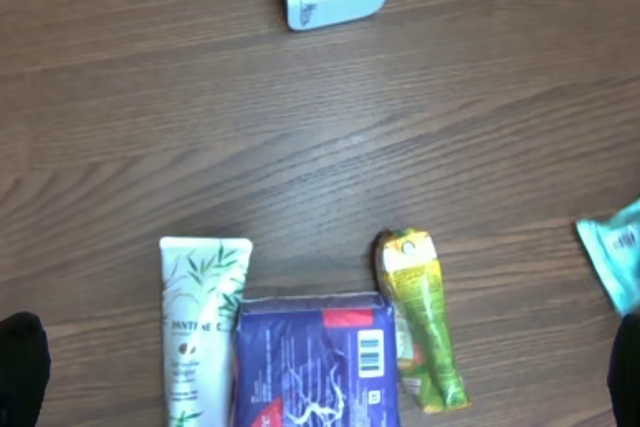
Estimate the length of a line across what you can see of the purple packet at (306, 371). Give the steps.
True size ≈ 11.6 cm
Edge pixels: (238, 371), (396, 371)
Size in pixels = 396 − 238 = 158 px
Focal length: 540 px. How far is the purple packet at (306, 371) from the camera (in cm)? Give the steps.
Depth = focal length × true size / size in pixels = 540 × 11.6 / 158 = 39.6 cm
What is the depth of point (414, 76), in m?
0.494
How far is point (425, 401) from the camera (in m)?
0.418
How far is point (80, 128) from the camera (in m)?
0.457
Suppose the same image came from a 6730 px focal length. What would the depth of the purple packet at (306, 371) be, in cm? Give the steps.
Depth = focal length × true size / size in pixels = 6730 × 11.6 / 158 = 494.1 cm
